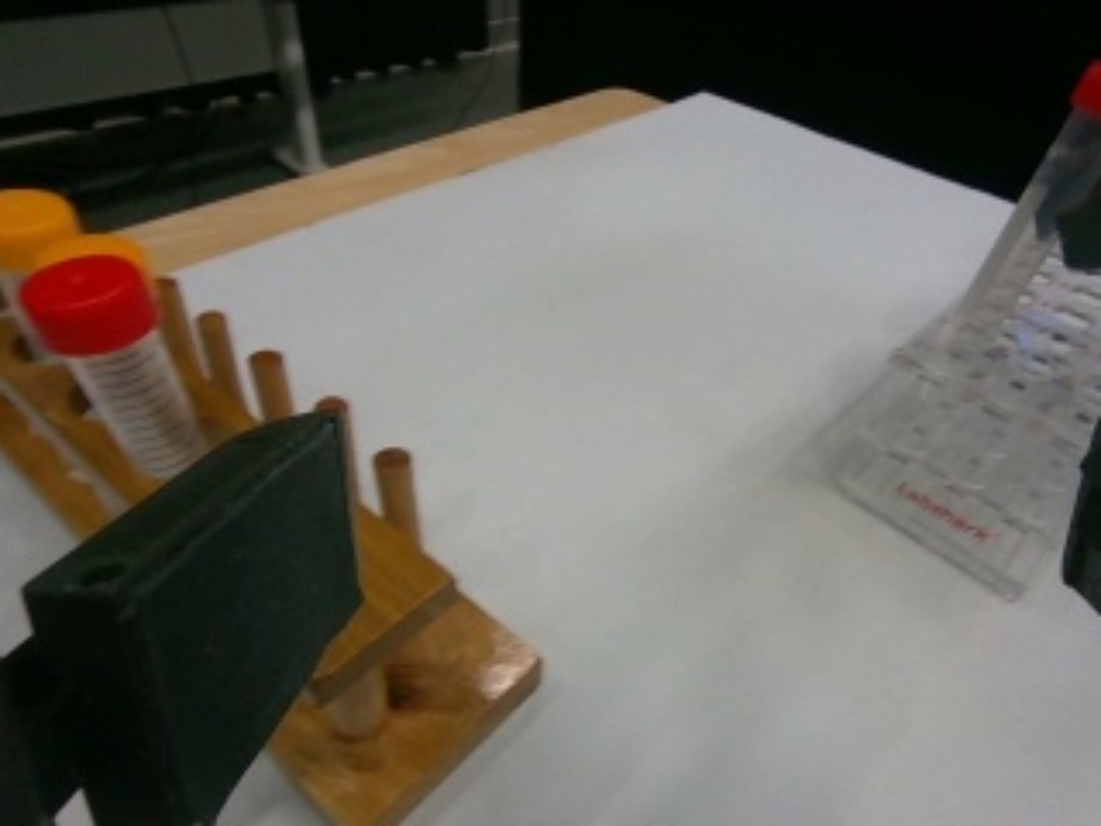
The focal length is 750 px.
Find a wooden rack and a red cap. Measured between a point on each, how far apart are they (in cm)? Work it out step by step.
Wooden rack: pixel (424, 679), depth ≈ 21.4 cm
Red cap: pixel (91, 308), depth ≈ 13.8 cm
Offset across the image ≈ 10.4 cm
Depth offset = 21.4 - 13.8 = 7.6 cm
Total distance = √(offset across the image² + depth offset²) = √(10.4² + 7.6²) = 12.9 cm
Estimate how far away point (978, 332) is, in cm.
25.6
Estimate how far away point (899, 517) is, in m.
0.298
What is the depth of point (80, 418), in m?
0.181
